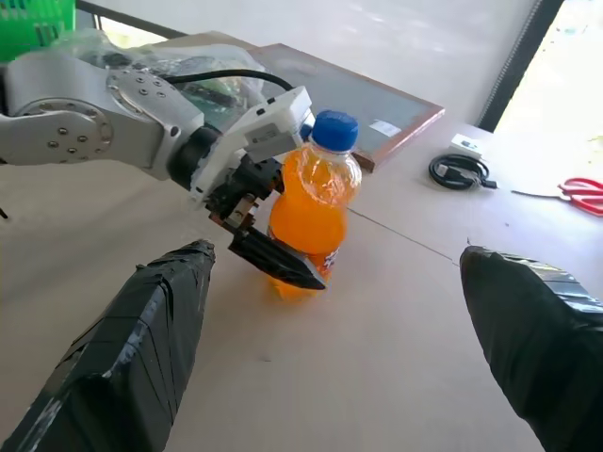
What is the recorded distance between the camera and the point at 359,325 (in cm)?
29.6

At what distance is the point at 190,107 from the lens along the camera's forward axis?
11.05 inches

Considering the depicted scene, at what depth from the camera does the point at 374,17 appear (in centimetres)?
82.8

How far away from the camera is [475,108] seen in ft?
2.76

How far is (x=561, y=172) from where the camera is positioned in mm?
580

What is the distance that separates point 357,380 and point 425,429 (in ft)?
0.17

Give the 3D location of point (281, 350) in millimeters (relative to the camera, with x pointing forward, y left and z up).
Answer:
(268, 12, -88)

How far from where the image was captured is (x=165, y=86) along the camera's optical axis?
0.28 meters

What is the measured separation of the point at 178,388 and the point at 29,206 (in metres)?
0.34

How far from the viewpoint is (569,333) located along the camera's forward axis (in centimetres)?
6.3

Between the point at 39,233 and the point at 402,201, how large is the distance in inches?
14.75

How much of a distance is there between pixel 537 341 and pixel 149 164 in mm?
270

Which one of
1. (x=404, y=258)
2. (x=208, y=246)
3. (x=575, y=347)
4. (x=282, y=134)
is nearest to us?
(x=575, y=347)

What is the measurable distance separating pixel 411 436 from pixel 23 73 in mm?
331

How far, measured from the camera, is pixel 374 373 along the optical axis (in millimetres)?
267

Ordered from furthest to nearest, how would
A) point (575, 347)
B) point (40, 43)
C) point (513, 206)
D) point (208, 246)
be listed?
1. point (40, 43)
2. point (513, 206)
3. point (208, 246)
4. point (575, 347)

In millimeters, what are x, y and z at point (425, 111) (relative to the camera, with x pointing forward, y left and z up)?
(666, -228, 208)

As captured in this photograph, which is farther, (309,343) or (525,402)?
(309,343)

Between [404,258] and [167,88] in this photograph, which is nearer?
[167,88]

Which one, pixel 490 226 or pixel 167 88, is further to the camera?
pixel 490 226

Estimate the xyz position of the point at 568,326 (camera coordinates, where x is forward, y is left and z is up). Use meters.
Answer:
(0.063, -0.046, -0.017)

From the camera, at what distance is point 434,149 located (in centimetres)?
57.8

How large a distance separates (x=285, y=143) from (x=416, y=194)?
267 millimetres
